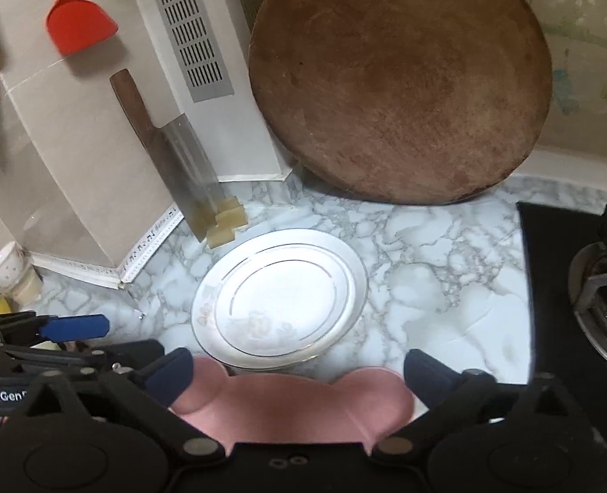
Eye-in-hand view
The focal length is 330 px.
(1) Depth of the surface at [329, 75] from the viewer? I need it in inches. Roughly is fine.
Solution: 14 in
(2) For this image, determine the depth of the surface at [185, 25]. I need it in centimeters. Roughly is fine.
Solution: 37 cm
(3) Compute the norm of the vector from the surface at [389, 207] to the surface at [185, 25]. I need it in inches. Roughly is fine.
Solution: 16 in
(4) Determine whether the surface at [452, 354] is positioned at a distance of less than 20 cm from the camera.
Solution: no
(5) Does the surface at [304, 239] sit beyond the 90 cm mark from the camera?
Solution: no
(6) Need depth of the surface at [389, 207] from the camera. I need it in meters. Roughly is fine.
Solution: 0.48 m
